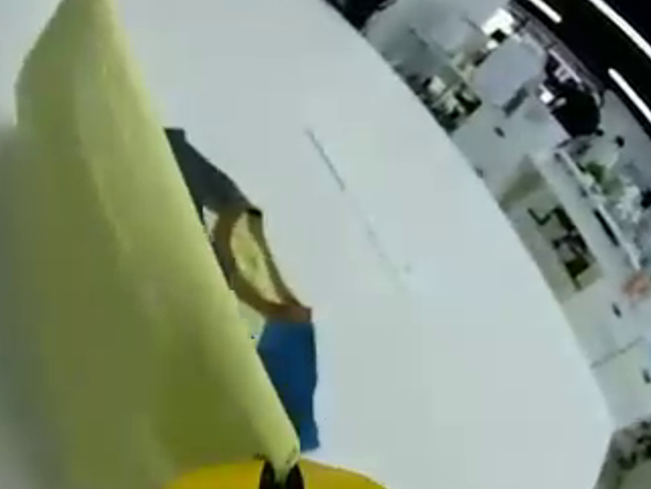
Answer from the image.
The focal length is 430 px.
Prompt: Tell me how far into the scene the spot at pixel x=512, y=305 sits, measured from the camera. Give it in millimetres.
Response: ~687 millimetres

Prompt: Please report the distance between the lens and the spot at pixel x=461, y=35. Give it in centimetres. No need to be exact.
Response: ~251 centimetres

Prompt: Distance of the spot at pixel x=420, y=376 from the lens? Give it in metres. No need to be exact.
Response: ~0.44 metres

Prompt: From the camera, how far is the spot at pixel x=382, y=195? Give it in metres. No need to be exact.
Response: ~0.63 metres

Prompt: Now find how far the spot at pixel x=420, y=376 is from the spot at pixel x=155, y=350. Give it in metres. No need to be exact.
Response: ~0.36 metres

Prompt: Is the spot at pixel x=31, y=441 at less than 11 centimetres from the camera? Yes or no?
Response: no

